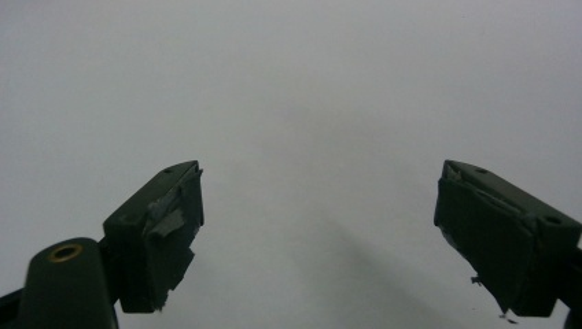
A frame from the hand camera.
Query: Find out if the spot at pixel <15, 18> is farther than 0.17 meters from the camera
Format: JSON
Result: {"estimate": true}
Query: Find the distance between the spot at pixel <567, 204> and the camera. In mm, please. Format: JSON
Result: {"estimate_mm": 143}
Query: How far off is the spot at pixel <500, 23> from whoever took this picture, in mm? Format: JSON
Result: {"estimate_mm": 223}
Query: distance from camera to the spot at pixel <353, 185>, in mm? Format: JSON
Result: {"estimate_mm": 153}
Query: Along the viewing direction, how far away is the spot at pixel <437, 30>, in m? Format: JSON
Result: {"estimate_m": 0.221}
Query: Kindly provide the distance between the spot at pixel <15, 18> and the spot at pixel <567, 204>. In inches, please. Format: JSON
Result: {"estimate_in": 16.4}
